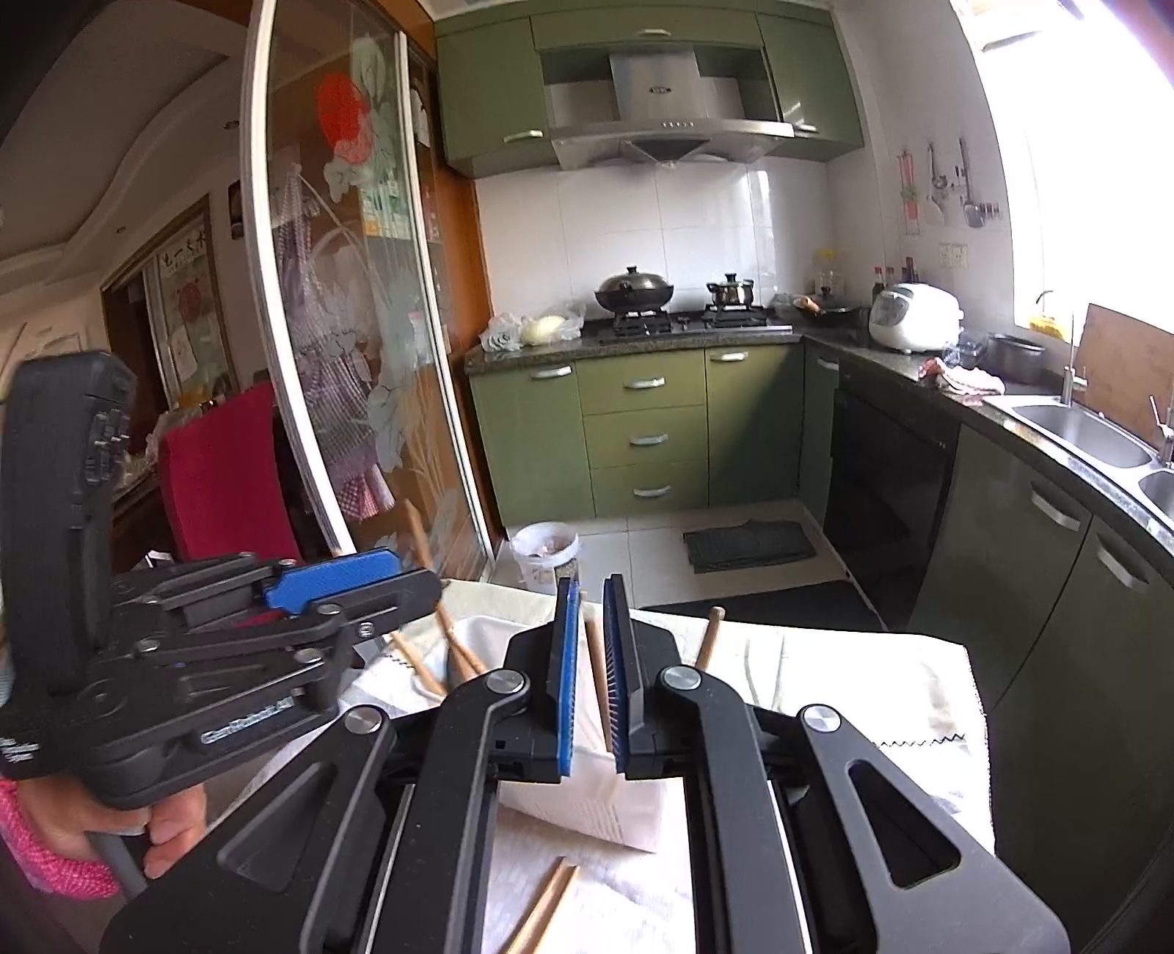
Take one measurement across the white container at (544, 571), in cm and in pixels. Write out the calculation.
True span ≈ 21.5 cm
Edges: (519, 566), (579, 547)
Apparent span = √((579 − 519)² + (566 − 547)²) = 63 px
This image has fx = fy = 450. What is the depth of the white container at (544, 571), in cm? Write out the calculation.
Distance from the camera = focal length × true span ÷ apparent span = 450 × 21.5 ÷ 63 = 153.6 cm
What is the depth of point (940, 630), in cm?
79.4
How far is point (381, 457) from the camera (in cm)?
102.8
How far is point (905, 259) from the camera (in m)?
1.285
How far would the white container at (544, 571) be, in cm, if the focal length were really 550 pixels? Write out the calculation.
Distance from the camera = focal length × true span ÷ apparent span = 550 × 21.5 ÷ 63 = 187.7 cm
